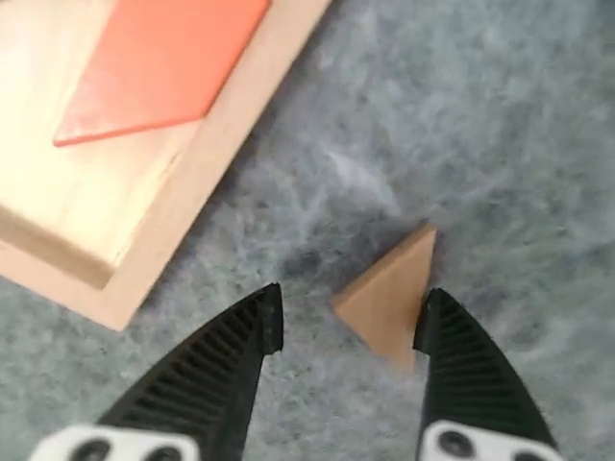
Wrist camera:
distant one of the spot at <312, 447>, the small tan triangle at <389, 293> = spot at <312, 447>
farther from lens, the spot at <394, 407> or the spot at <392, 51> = spot at <394, 407>
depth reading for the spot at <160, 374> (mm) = 91
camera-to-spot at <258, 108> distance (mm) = 99
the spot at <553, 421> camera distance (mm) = 147
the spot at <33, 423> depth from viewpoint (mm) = 143
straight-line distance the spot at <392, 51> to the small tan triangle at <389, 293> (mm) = 63
